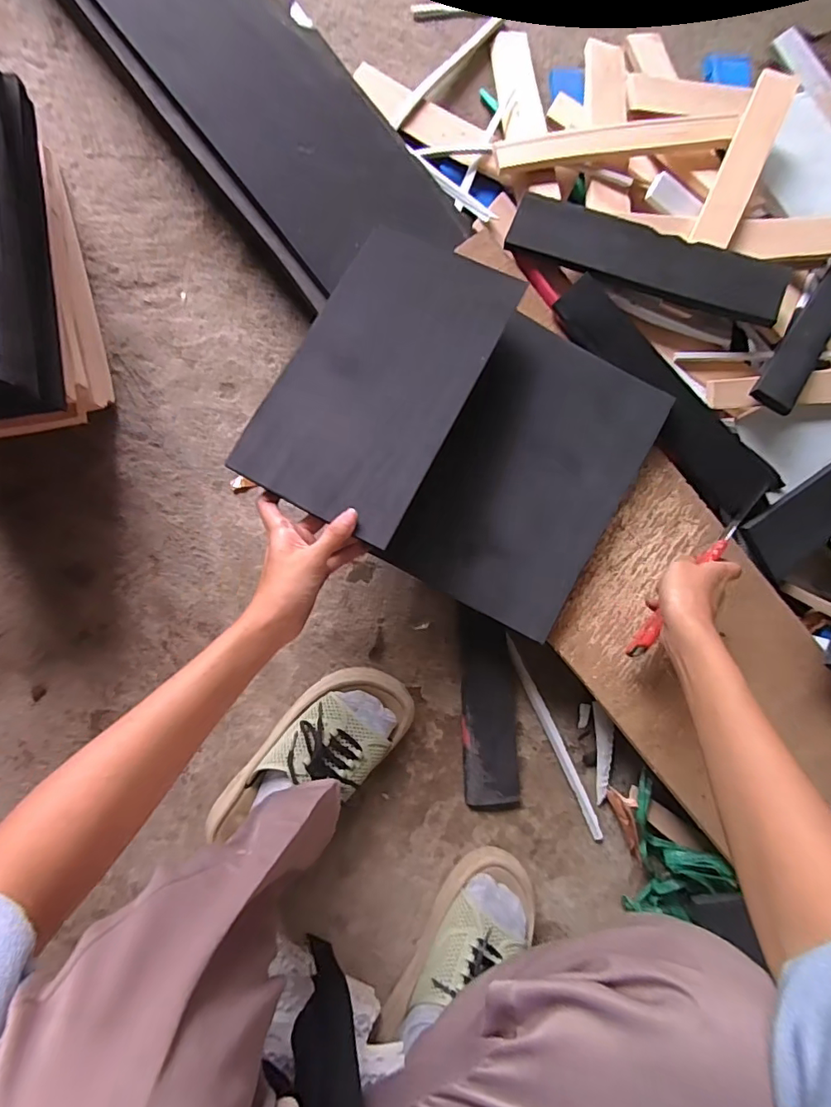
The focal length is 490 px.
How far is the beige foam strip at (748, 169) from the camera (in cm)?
51.9
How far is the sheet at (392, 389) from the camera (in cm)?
43.4
